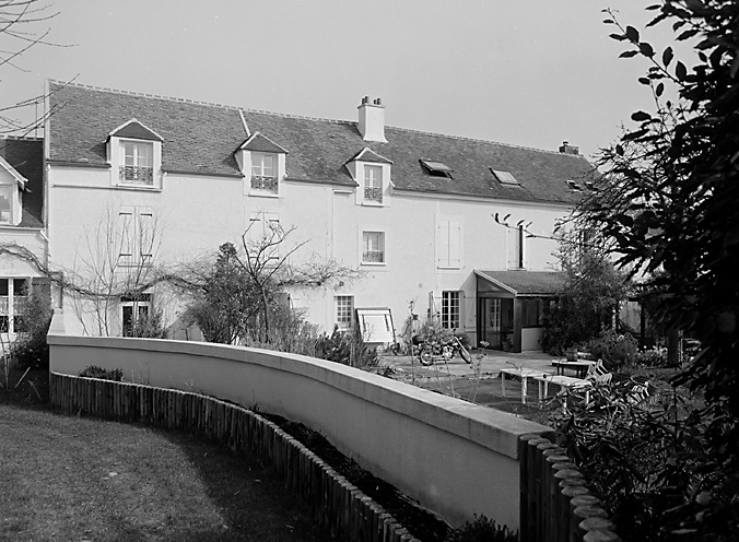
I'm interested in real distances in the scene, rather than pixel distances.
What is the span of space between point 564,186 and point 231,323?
57.0ft

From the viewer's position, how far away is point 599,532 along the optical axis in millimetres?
2877

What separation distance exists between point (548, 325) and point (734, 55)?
23.4 m

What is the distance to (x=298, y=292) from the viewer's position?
23.3 metres

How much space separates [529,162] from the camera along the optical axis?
3081 cm

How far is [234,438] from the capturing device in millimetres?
8233

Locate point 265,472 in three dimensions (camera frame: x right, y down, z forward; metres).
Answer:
(-1.10, 2.12, 7.13)

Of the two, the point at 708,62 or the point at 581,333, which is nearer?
the point at 708,62

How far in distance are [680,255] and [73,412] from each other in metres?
11.1

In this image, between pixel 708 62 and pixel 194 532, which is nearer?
pixel 708 62

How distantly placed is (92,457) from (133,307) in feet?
43.6

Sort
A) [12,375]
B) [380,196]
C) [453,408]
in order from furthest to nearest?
[380,196] > [12,375] > [453,408]

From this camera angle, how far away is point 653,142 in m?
2.87

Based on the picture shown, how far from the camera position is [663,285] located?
110 inches

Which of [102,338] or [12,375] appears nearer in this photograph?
[102,338]

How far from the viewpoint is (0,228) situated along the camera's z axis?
774 inches

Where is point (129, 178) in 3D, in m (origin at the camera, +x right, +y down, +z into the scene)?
(-7.45, -2.87, 21.09)

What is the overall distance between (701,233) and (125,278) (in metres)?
20.6

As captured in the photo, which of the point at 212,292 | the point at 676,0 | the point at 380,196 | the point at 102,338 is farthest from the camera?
the point at 380,196

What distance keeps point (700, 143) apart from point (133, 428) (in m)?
8.96

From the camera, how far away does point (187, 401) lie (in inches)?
373

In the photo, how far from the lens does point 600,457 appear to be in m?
3.92

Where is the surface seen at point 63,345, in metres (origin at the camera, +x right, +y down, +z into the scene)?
(-5.91, 1.45, 13.15)
